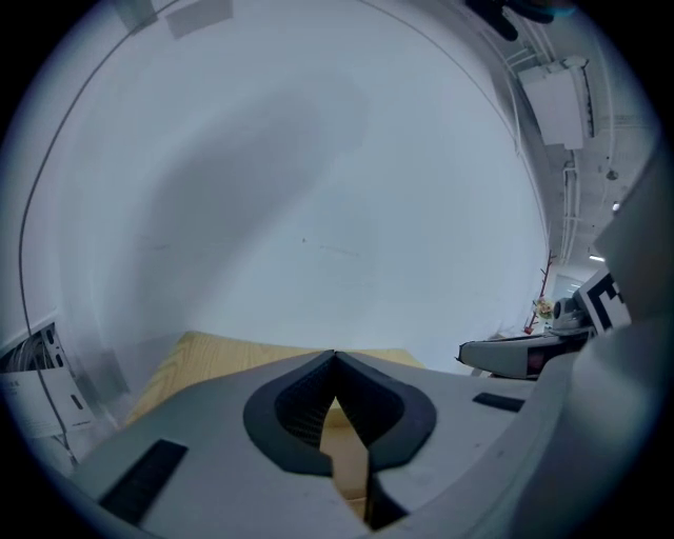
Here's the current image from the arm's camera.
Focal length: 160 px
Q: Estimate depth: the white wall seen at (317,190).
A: 29.2 cm
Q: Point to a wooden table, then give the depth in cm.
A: (211,354), 23.2 cm
